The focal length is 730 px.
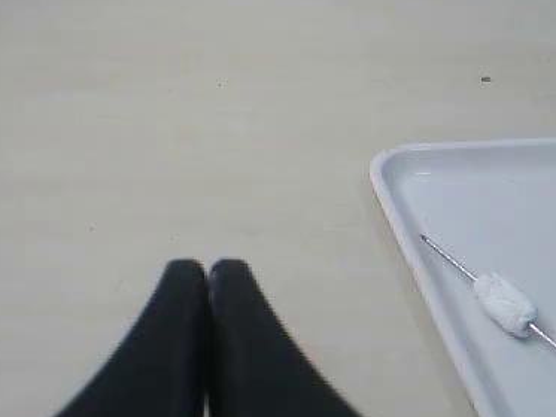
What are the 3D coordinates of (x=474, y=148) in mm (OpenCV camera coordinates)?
(111, -35, 431)

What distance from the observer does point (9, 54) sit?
0.484 metres

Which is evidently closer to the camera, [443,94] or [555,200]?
[555,200]

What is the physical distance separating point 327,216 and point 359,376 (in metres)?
0.096

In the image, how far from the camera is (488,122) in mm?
472

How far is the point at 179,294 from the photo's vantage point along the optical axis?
0.103 metres

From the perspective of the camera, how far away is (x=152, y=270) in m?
0.348

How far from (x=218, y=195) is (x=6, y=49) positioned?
21.1cm

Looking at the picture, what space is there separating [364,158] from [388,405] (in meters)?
0.162

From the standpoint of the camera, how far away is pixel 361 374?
12.54 inches

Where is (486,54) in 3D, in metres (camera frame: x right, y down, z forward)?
(0.150, -0.112, 0.541)

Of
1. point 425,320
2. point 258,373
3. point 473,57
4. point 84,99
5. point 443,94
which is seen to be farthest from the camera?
point 473,57

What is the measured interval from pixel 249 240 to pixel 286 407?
0.956ft

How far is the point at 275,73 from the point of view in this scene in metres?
0.497

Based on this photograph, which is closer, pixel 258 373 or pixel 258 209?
pixel 258 373

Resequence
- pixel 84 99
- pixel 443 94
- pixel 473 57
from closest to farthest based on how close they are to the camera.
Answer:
pixel 84 99
pixel 443 94
pixel 473 57

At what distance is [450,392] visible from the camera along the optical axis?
0.317 metres

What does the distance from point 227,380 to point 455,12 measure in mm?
557

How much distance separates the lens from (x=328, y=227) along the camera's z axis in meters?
0.384

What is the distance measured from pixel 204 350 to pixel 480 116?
0.409 meters

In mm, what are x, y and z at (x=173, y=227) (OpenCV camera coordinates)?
(-53, 10, 372)

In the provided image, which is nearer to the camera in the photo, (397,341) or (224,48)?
(397,341)

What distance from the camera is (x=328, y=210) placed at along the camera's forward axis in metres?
0.394
